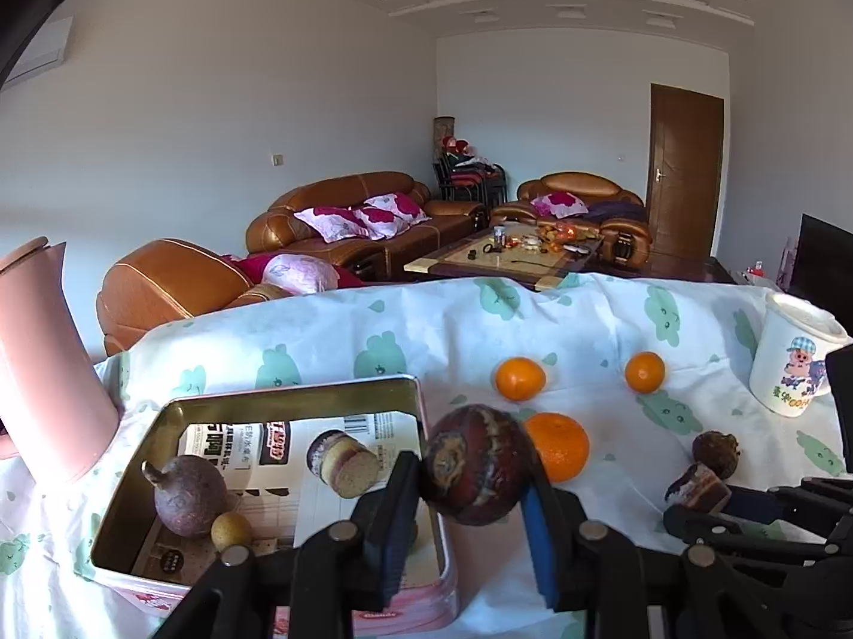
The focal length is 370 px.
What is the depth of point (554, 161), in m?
3.683
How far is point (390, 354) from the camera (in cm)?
30.1
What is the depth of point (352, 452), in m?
0.197
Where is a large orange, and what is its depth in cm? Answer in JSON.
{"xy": [560, 439], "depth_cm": 20.5}
